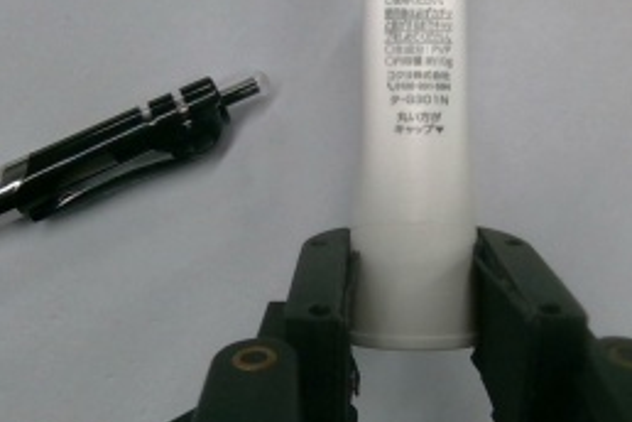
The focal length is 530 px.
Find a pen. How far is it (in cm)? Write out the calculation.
Position in the image: (47, 180)
Edge pixels: (37, 152), (60, 208)
Apparent size = √((60 − 37)² + (208 − 152)²) = 61 px
True size ≈ 1.3 cm
Distance from the camera = focal length × true size ÷ apparent size = 530 × 1.3 ÷ 61 = 11.3 cm
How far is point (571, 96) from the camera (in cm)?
14.0
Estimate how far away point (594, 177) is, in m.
0.138
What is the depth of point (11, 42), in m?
0.127
